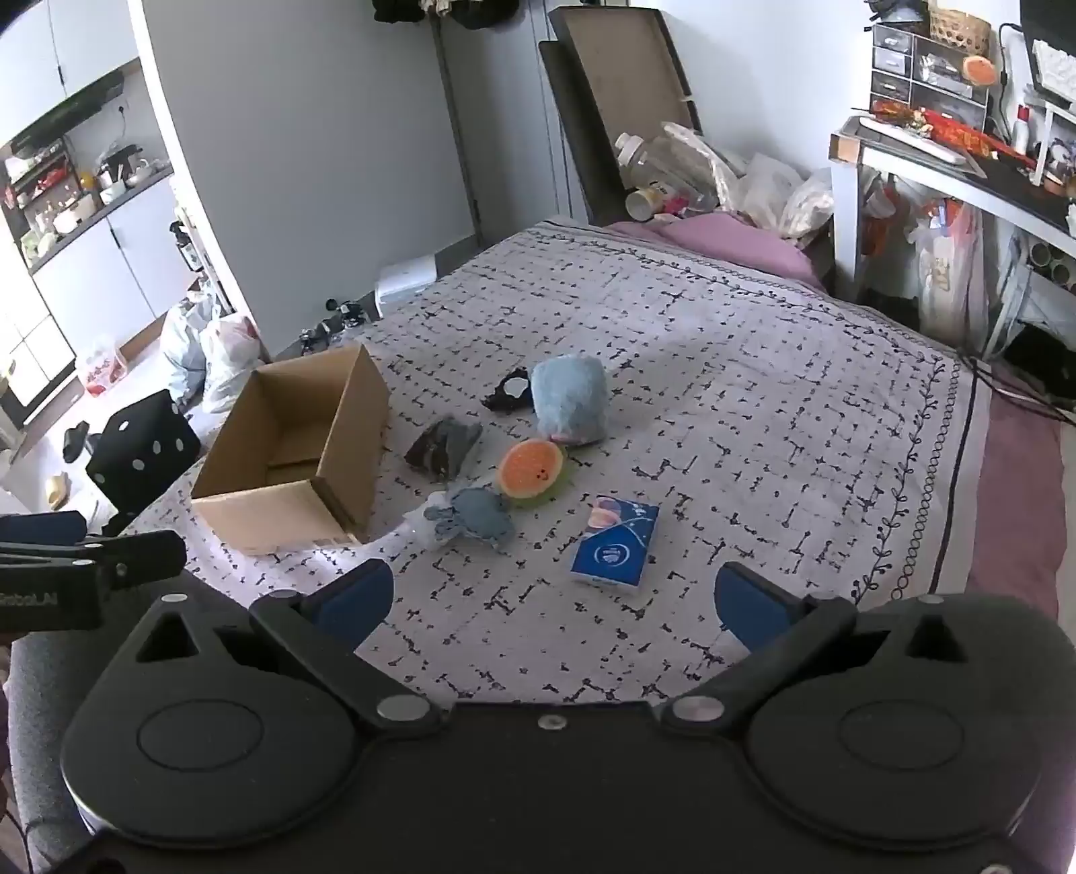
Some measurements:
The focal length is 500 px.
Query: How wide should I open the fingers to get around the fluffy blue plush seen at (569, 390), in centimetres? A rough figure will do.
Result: 6
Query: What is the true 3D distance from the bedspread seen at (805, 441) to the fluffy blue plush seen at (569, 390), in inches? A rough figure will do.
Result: 9
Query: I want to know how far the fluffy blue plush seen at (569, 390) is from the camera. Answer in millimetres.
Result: 423
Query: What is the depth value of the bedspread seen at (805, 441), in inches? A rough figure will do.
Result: 17
